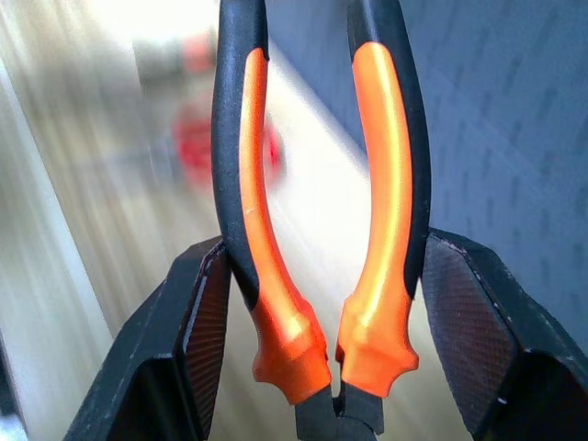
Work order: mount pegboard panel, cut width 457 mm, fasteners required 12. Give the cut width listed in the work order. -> The listed cut width is 457 mm.
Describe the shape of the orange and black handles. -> Long, slender and gently curved
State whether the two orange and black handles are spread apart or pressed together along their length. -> The handles are spread apart along most of their length.
How far away does the pliers near (389, 211) sit from the point where this was shot (cm)? -> 8.8
please estimate depth for the surface at (388, 34)
Answer in cm. -> 8.9
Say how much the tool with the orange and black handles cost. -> The photo can't show what the tool cost.
